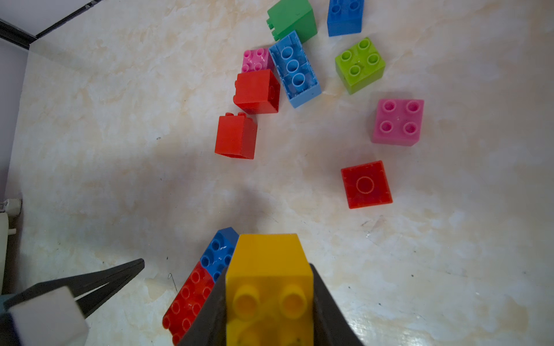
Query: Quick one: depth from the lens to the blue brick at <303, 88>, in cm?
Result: 19.4 centimetres
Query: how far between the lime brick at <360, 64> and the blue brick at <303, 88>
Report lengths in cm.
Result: 5.4 centimetres
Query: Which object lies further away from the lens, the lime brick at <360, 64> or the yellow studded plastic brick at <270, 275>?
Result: the lime brick
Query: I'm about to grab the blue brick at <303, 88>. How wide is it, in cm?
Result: 3.2 centimetres
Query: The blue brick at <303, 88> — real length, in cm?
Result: 6.6 centimetres
